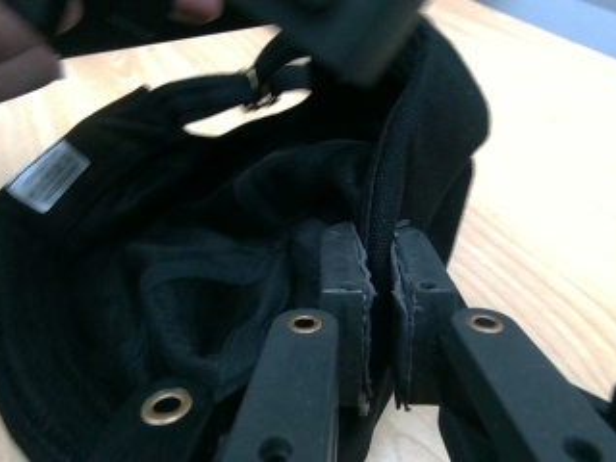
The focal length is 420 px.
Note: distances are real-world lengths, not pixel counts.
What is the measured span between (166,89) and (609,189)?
285mm

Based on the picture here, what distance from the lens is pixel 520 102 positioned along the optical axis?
356mm

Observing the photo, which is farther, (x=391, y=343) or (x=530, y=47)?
(x=530, y=47)

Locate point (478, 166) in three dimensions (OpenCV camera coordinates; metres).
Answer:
(0.120, -0.045, 0.288)

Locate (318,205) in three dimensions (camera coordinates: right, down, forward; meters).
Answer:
(0.005, -0.011, 0.182)

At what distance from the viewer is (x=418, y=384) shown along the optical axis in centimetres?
7.8

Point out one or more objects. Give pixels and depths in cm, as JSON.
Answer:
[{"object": "white label", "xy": [47, 176], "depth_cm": 18.6}]

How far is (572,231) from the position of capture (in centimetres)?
24.3

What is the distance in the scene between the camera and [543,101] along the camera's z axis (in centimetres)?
36.0

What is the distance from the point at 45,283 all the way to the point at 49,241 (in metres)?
0.02

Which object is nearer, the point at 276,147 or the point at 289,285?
the point at 289,285

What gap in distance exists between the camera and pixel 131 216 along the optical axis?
0.21m

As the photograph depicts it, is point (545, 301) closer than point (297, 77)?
No

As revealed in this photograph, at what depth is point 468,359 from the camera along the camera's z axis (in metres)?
0.06

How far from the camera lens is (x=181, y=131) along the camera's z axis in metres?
0.21

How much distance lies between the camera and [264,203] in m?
0.19

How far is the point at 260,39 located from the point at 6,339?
367 mm

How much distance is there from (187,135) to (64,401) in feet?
0.41
